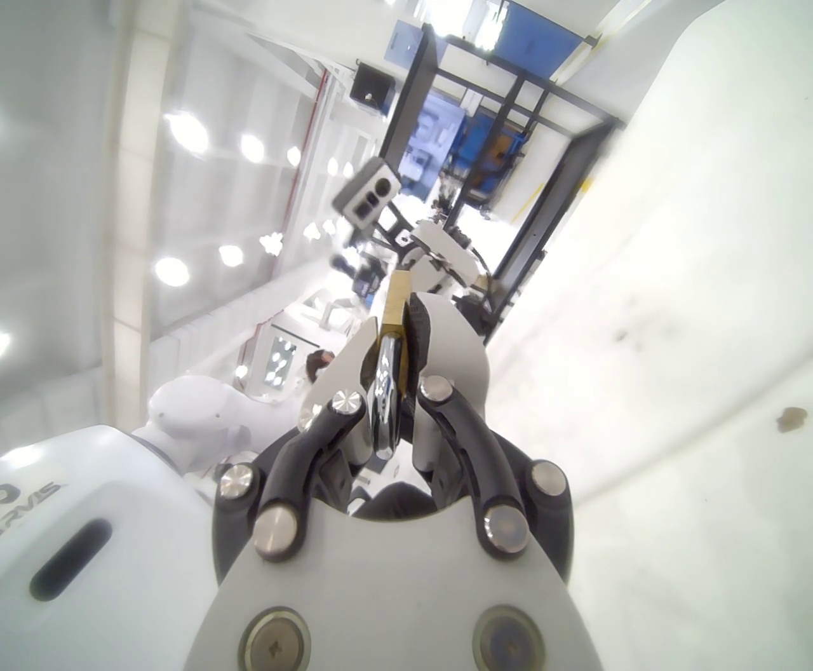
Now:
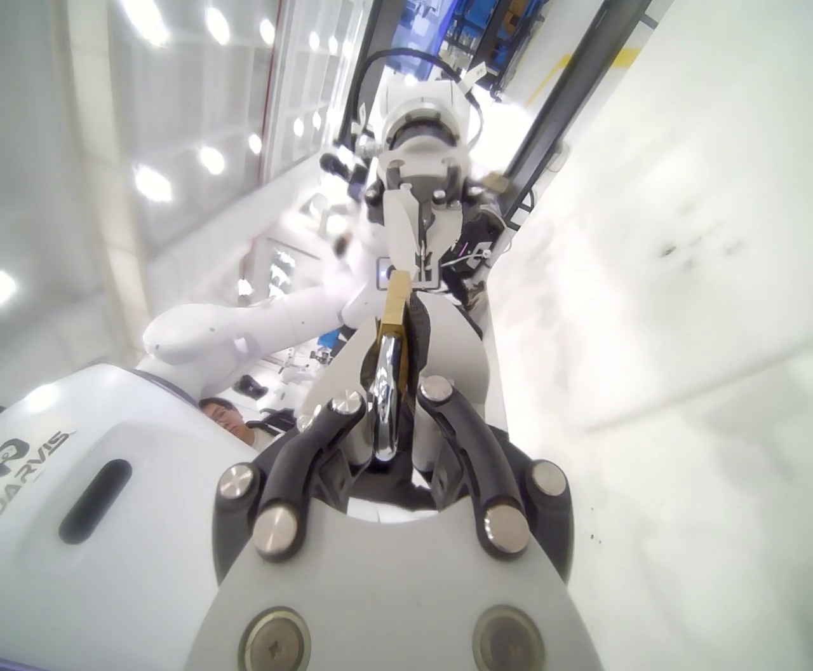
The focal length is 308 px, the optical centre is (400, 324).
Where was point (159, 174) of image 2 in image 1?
[181, 262]
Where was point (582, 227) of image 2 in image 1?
[555, 317]
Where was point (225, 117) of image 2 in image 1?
[248, 220]
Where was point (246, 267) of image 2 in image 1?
[246, 351]
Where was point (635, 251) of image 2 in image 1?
[599, 336]
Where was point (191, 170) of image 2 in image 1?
[210, 261]
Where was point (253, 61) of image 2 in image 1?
[279, 177]
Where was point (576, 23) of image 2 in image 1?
[550, 158]
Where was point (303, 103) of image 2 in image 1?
[319, 213]
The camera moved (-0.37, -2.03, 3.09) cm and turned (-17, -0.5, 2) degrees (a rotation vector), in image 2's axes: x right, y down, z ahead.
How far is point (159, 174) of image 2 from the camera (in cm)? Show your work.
Same point in image 1: (181, 262)
Lens distortion: too large to triangulate
Estimated depth ≈ 325.8 cm
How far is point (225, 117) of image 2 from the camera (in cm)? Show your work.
Same point in image 1: (248, 220)
Lens distortion: too large to triangulate
Estimated depth ≈ 366.6 cm
